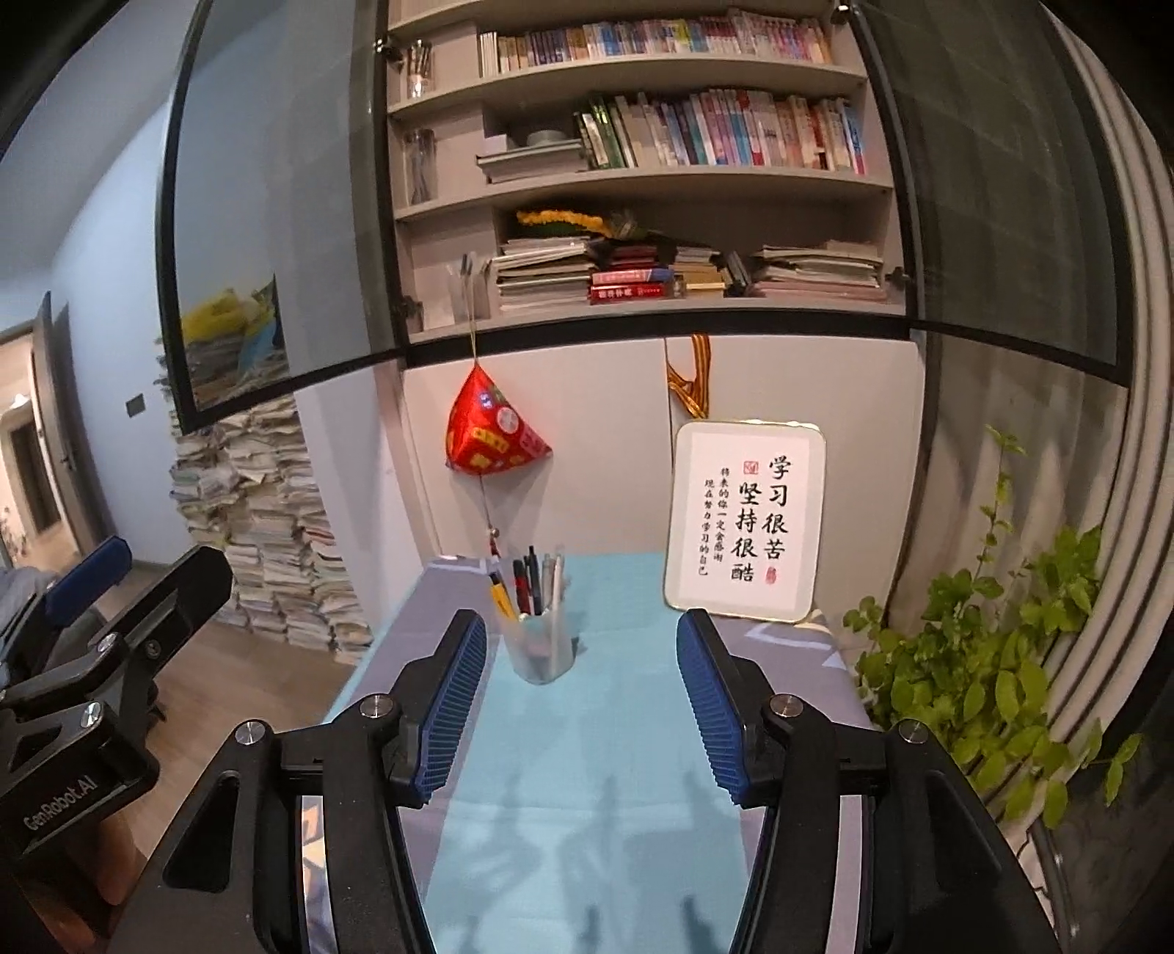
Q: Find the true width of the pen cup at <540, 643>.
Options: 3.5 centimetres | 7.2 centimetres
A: 7.2 centimetres
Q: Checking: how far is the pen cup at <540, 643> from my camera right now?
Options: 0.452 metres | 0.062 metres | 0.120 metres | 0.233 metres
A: 0.452 metres
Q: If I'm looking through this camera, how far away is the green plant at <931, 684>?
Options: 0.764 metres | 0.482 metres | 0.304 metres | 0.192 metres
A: 0.482 metres
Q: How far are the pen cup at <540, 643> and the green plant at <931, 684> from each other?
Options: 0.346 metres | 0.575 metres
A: 0.575 metres
